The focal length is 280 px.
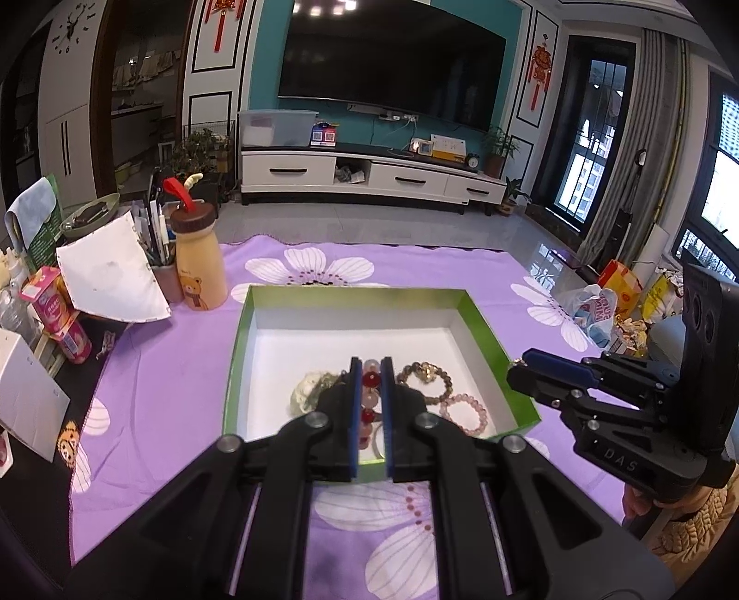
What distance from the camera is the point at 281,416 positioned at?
25.9 cm

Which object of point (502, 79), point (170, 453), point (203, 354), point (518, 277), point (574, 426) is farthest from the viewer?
point (502, 79)

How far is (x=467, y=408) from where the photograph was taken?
29.9cm

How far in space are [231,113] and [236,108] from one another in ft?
0.158

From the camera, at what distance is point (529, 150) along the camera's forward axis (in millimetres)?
2184

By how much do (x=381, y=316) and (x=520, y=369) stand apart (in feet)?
0.743

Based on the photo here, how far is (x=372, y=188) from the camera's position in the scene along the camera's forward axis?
184.5cm

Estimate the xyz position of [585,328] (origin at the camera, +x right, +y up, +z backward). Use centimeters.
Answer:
(88.0, -14.3, -90.0)

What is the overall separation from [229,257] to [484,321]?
0.419 meters

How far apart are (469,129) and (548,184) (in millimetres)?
1183

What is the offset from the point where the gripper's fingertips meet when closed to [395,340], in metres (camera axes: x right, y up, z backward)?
(0.035, -0.028, -0.242)

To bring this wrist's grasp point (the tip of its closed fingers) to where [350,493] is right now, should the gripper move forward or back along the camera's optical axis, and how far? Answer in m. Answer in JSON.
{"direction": "forward", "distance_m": 0.079}

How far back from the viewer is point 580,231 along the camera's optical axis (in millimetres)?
2053

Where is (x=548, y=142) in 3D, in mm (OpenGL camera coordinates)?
(1820, 1526, -2155)

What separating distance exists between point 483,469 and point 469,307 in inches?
12.02

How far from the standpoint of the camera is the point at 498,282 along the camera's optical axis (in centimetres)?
54.6

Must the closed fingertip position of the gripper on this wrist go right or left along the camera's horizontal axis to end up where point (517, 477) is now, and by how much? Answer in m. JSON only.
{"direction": "right", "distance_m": 0.036}

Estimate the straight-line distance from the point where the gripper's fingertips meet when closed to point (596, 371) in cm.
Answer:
15.5

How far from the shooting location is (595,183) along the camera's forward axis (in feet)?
6.420

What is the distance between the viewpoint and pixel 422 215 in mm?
1988

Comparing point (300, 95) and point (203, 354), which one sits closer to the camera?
point (203, 354)

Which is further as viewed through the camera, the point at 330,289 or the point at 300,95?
the point at 300,95

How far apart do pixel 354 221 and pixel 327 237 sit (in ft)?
0.959

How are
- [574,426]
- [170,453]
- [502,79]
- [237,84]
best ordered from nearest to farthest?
[574,426] → [170,453] → [237,84] → [502,79]

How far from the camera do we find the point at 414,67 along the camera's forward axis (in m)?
1.550

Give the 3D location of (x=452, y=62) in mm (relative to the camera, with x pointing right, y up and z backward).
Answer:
(633, 1749, -1544)
